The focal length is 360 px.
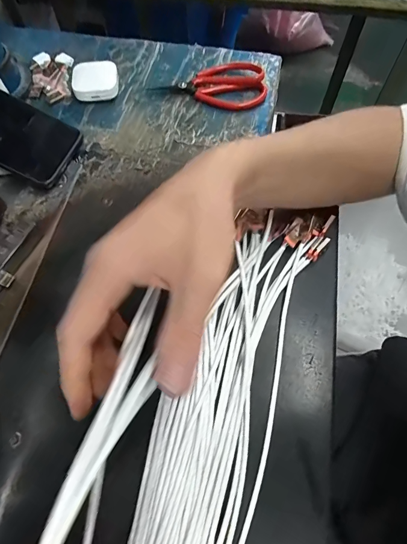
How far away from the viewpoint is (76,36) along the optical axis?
17.73 inches

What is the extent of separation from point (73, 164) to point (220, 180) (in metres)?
0.222

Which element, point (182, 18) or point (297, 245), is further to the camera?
point (182, 18)

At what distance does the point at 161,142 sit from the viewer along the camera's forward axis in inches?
14.80

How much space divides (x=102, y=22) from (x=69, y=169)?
1.255 meters

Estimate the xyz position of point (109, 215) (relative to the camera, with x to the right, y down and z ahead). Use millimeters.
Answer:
(-89, -54, 338)

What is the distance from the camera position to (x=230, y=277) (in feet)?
0.914

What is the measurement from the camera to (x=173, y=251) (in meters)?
0.184

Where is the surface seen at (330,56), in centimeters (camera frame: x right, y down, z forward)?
(56.2, -95.5, 157.9)

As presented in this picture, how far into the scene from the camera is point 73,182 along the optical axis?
35.3 centimetres

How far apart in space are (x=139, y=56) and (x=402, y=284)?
2.869 ft

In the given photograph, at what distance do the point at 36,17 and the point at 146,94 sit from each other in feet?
3.741

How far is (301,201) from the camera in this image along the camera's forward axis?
292 mm

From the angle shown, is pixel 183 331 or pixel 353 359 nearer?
pixel 183 331

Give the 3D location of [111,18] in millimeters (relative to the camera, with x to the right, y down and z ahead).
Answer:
(-330, -905, 1272)

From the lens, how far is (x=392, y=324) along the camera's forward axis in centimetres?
99.3

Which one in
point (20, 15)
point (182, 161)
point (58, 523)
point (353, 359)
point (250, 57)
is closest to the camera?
point (58, 523)

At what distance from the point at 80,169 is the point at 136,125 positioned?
0.263 feet

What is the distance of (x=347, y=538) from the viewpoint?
0.372 metres

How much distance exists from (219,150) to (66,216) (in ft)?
0.615

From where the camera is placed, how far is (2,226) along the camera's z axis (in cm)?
32.9

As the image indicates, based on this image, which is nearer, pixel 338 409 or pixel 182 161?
pixel 182 161

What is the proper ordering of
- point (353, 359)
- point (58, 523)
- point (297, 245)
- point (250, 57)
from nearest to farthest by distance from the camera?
point (58, 523), point (297, 245), point (250, 57), point (353, 359)
